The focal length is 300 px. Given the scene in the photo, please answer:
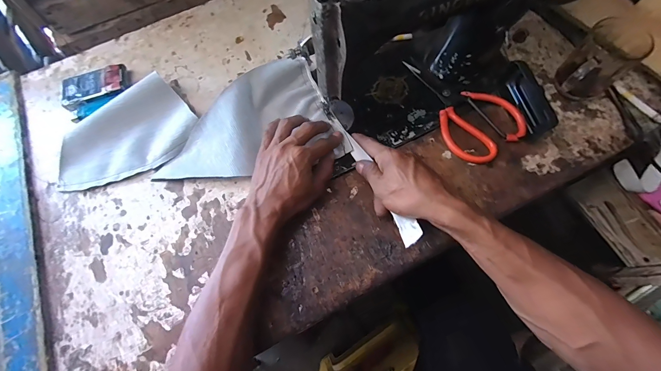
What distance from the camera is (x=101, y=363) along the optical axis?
344 mm

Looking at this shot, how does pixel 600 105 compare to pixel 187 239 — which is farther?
pixel 600 105

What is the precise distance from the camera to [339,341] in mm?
933

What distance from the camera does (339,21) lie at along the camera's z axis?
0.29 m

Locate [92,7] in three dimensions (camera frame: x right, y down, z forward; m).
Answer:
(-0.447, -0.335, 0.569)

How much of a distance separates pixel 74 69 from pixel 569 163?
0.79 m

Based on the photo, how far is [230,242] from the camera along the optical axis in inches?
13.42

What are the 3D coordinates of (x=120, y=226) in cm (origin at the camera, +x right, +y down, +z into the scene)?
(-28.3, 5.5, 41.0)

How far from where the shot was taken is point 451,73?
454 mm

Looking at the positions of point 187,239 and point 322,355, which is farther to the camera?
point 322,355

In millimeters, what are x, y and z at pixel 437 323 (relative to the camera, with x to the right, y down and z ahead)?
(189, 246, 539)

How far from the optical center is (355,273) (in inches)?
14.61

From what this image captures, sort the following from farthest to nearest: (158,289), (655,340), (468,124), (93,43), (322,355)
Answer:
(322,355) > (93,43) > (468,124) > (158,289) > (655,340)

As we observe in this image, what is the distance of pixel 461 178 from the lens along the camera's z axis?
0.41 metres

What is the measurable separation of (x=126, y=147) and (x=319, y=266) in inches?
13.44

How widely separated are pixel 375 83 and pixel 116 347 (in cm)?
49.0

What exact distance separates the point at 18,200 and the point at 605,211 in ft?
2.92

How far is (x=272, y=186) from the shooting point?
36.6cm

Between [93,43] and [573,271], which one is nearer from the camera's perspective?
[573,271]

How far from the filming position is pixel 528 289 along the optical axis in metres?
0.29

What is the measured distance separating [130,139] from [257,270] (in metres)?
0.31

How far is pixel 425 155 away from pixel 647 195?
0.38 m

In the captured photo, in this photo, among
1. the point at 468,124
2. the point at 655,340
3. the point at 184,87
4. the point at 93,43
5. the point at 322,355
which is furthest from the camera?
the point at 322,355
